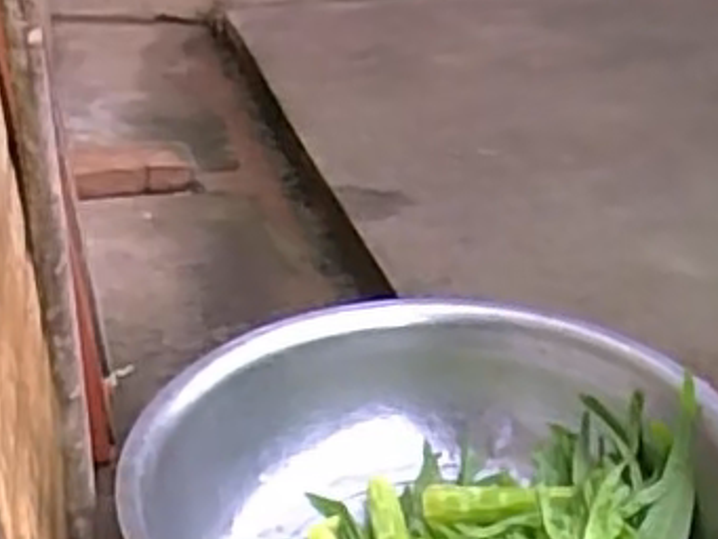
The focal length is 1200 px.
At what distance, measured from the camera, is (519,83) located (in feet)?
7.587

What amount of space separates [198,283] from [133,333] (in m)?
0.162

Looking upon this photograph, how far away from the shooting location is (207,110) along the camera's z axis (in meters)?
2.435

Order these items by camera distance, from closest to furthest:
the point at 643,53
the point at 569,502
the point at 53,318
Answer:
1. the point at 53,318
2. the point at 569,502
3. the point at 643,53

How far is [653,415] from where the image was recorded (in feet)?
3.825

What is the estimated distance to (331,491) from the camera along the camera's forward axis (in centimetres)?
123.9

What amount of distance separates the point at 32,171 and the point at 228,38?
77.88 inches

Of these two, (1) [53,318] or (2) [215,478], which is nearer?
(1) [53,318]

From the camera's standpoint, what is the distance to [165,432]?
3.574ft

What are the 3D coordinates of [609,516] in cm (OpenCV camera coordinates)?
(22.3, 22.0, 104.9)

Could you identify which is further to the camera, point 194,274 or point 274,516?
point 194,274

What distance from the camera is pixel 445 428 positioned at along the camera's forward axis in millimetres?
1253

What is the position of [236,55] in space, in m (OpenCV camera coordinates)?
(-0.270, -0.475, 2.712)

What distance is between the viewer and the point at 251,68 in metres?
2.627

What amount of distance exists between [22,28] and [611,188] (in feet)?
3.826

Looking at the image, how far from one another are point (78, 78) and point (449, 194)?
1.168m

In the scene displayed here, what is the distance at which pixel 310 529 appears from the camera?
1163 millimetres

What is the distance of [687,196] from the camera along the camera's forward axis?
1763 millimetres

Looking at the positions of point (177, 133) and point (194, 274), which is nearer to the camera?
point (194, 274)

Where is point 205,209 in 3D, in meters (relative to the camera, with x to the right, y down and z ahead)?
(-0.253, -0.098, 2.010)

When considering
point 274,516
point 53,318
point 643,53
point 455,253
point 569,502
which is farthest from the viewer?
point 643,53

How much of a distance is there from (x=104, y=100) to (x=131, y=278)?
89.6 cm

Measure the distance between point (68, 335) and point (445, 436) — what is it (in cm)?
46.5
